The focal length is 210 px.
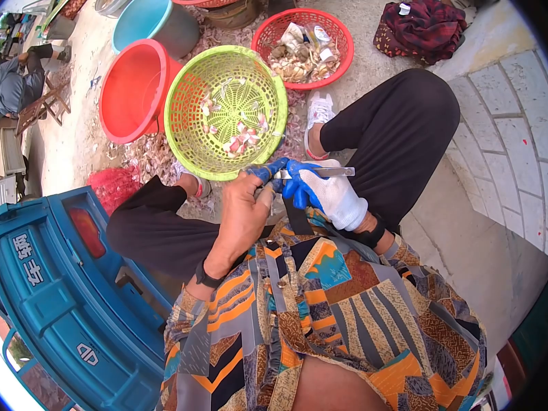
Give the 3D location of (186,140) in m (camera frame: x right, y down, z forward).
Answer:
(-0.250, -0.187, 0.551)

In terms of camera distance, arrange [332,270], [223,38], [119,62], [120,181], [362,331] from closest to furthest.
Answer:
[362,331] → [332,270] → [119,62] → [223,38] → [120,181]

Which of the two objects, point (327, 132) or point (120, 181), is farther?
point (120, 181)

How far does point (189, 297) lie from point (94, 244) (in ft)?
1.67

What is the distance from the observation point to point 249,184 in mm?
295

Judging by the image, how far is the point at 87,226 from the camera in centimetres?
53.3

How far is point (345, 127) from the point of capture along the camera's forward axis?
414 millimetres

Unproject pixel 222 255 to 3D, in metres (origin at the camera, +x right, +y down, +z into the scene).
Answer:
(-0.078, 0.076, 0.309)

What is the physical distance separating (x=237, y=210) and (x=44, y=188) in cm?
245.8

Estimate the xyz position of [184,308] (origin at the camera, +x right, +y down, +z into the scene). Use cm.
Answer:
(-15.8, 18.8, 32.5)

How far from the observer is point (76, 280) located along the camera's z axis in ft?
1.28

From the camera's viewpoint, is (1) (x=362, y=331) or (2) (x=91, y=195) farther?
(2) (x=91, y=195)

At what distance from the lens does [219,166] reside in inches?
21.47

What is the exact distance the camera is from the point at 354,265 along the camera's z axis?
24.1cm

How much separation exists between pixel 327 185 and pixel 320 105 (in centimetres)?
45.2

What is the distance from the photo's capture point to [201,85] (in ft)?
1.71

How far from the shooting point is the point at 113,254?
1.912 ft

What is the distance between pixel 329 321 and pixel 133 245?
0.45 m

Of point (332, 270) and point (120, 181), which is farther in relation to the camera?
point (120, 181)

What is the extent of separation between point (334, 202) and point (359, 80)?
0.62m

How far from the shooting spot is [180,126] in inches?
21.28

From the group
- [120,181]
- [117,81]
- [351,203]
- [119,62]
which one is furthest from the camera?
[120,181]

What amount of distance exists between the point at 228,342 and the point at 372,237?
0.821 feet
